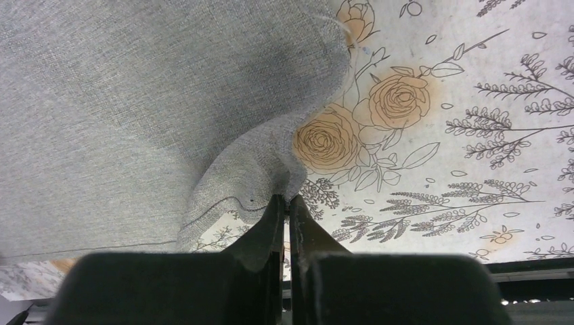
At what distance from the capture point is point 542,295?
0.173 meters

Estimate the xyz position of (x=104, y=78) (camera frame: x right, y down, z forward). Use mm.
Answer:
(-108, -51, 169)

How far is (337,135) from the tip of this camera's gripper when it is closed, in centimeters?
4.2

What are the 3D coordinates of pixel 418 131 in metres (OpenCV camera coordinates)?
(0.061, -0.016, 0.137)

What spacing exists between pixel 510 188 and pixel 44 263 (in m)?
0.464

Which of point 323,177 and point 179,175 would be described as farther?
point 179,175

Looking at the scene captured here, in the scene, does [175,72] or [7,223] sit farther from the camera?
[7,223]

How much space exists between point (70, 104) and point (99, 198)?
0.085m

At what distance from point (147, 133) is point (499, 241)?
0.215 metres

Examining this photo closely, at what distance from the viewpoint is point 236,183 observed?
179 mm

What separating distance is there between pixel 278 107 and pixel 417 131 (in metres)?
0.068

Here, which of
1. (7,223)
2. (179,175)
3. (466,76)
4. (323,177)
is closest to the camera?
(466,76)

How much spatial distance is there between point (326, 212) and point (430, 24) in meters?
0.113

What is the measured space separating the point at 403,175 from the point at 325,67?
0.226ft

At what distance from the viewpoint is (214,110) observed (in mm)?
160

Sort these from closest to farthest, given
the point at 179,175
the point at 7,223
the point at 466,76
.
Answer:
the point at 466,76, the point at 179,175, the point at 7,223

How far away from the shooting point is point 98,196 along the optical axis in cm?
23.7

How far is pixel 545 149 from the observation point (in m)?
0.127

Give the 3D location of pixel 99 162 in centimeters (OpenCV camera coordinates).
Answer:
(-14.0, -0.3, 21.3)

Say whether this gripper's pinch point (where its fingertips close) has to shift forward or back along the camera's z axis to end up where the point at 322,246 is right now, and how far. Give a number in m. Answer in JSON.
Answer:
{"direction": "back", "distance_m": 0.068}

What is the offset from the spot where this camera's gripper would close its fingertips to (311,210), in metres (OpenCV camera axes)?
(0.014, 0.010, 0.034)

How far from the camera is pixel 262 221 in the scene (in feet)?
0.347

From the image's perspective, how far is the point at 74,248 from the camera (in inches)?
11.91

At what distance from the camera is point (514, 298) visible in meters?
0.180

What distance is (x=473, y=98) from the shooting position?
0.403 ft

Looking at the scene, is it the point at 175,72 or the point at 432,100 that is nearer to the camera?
the point at 432,100

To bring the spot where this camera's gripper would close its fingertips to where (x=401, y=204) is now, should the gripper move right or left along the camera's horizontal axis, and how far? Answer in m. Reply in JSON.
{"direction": "right", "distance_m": 0.063}
